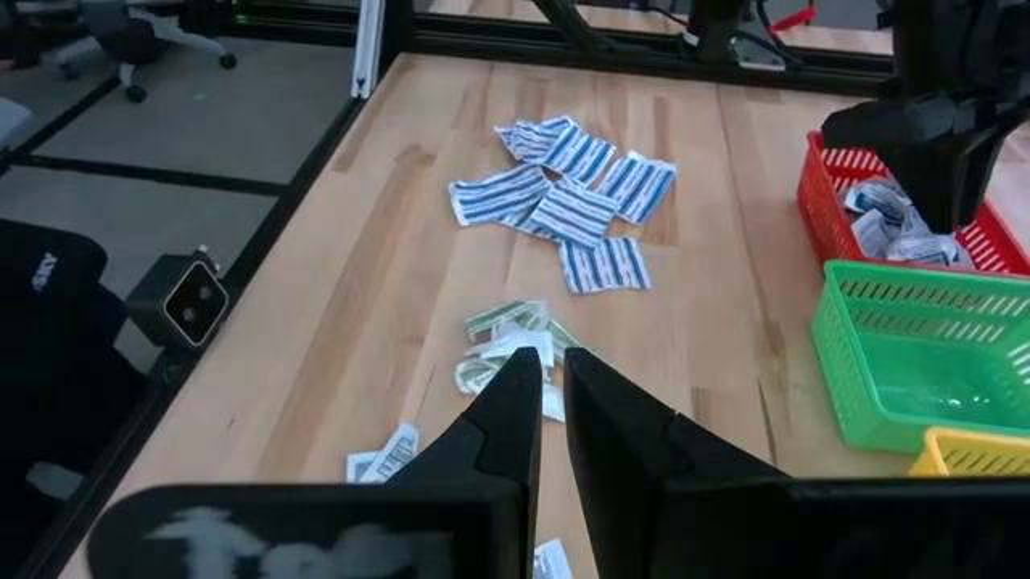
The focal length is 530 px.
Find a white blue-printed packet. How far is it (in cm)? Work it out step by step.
Position in the image: (602, 267)
Edges: (563, 268), (643, 262)
Size in pixels = √((643 − 563)² + (268 − 262)²) = 80 px
True size ≈ 6.3 cm
Distance = focal length × true size / size in pixels = 530 × 6.3 / 80 = 41.7 cm
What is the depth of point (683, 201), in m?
0.456
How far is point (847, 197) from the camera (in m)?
0.404
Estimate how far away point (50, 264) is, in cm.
72.7
